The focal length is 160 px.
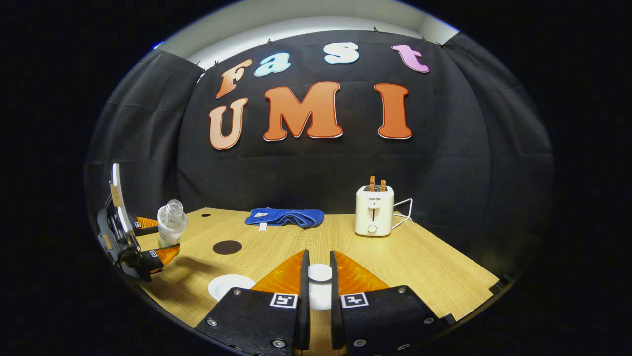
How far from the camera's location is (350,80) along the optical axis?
577mm

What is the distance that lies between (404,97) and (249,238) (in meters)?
0.91

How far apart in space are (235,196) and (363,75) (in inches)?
37.87

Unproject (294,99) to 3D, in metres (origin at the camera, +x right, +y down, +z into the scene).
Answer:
(-0.116, -0.445, 0.643)

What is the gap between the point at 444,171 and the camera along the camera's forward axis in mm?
543

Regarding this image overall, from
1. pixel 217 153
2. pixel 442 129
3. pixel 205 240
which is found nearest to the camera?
pixel 205 240

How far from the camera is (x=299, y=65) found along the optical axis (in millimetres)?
621

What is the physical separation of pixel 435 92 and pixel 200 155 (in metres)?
1.38

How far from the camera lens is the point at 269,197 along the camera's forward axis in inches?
29.69

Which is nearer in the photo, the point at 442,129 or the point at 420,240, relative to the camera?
the point at 420,240

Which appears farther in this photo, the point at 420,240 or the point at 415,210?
the point at 415,210

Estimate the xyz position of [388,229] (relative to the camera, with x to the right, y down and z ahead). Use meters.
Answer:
(0.225, 0.172, 0.446)

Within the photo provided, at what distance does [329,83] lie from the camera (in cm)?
59.8

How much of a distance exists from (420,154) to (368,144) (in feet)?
0.79

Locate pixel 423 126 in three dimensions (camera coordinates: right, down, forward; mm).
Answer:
(461, -274, 536)

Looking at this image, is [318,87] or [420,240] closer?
[420,240]

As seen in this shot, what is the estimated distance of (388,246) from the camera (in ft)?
1.26

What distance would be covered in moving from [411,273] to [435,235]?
0.54 metres

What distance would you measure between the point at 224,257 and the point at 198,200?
2.325 feet

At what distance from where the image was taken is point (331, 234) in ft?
1.72

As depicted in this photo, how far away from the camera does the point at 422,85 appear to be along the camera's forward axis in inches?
19.64

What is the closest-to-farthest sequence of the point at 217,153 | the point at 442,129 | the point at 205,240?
the point at 205,240
the point at 442,129
the point at 217,153

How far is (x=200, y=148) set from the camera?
760 mm
